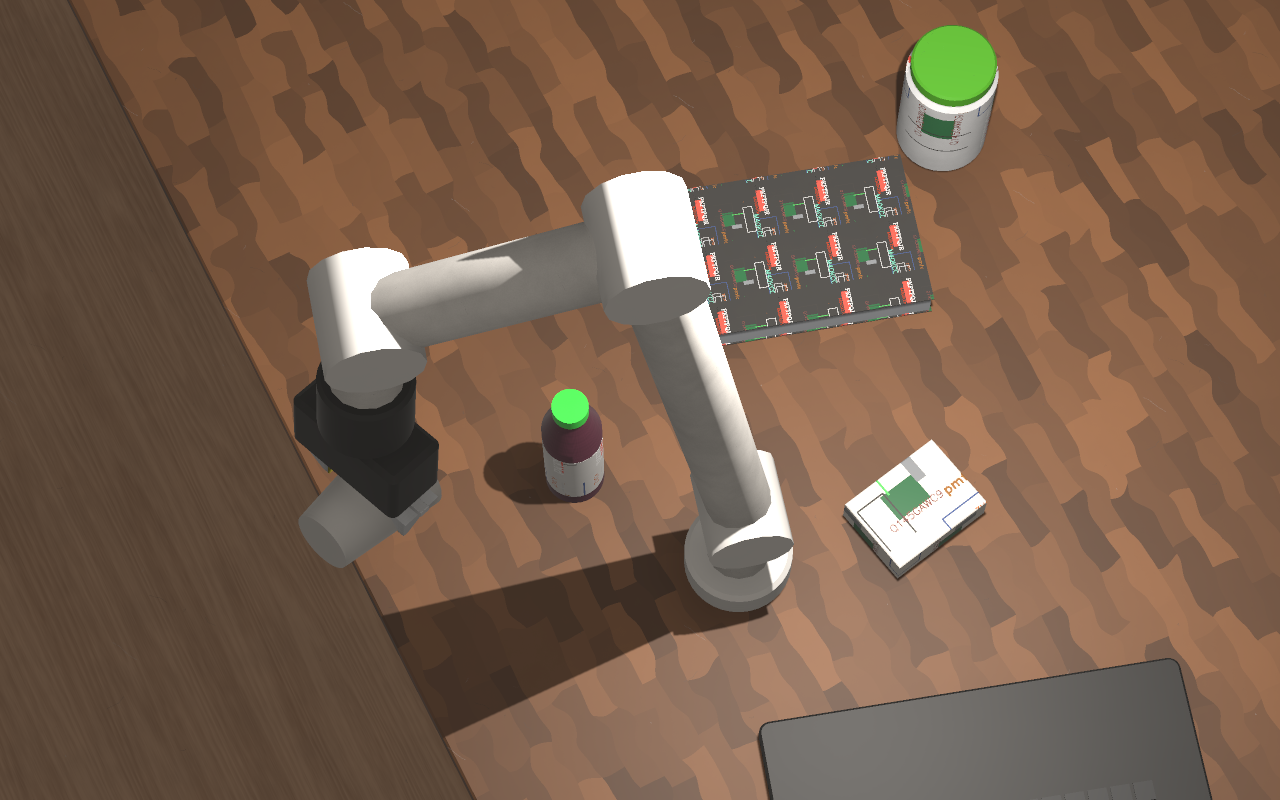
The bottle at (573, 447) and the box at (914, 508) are 0.3 m apart.
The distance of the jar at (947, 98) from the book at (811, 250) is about 0.2 m.
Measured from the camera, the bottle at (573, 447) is 2.4 m away.
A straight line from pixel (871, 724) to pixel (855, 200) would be 0.5 m long.
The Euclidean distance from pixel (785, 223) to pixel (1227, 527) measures 0.5 m.
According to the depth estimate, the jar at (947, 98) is 2.5 m from the camera.
